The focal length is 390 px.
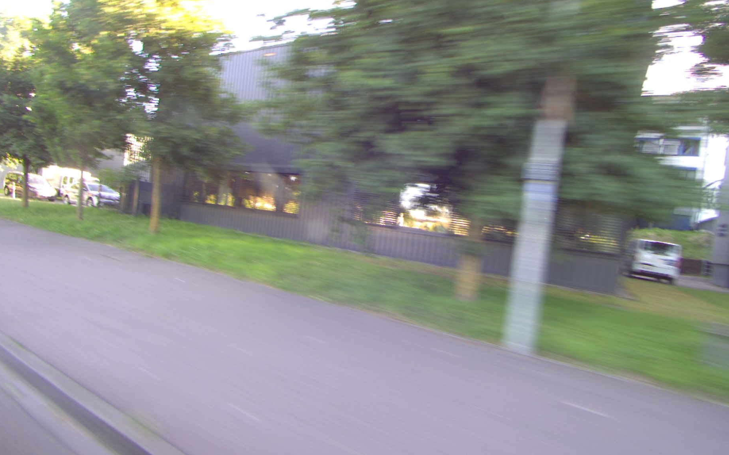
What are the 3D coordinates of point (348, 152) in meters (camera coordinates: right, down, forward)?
(-0.24, -1.05, 5.74)

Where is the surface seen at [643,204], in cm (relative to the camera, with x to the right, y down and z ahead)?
(403, -32, 570)

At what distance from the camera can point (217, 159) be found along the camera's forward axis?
1100cm

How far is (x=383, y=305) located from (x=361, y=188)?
6.28ft

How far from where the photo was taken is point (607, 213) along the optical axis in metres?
7.72

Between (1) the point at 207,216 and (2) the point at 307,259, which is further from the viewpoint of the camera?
(1) the point at 207,216

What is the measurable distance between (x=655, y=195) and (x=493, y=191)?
2.20 metres

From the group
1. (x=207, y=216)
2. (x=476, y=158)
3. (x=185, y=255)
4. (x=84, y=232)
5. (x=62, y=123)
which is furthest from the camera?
(x=207, y=216)

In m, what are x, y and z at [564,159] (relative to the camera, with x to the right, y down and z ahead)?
(2.75, -0.91, 5.42)

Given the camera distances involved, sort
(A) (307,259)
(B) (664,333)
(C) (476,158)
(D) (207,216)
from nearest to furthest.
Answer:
(C) (476,158) → (B) (664,333) → (A) (307,259) → (D) (207,216)

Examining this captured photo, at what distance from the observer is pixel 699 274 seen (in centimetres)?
3006

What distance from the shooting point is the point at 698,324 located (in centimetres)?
727

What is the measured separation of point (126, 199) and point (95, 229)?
7.23 metres

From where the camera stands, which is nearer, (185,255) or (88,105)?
(185,255)

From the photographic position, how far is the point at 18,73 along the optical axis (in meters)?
15.1

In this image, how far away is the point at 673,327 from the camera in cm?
636

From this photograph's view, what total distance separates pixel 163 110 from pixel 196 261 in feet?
15.8

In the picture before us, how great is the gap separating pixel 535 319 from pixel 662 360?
173cm

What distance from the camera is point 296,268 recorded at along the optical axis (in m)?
8.60

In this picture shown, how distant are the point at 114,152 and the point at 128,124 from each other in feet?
7.30

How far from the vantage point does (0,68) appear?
1408 cm

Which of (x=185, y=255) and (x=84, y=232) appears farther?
(x=84, y=232)

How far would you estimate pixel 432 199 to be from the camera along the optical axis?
9.37 meters
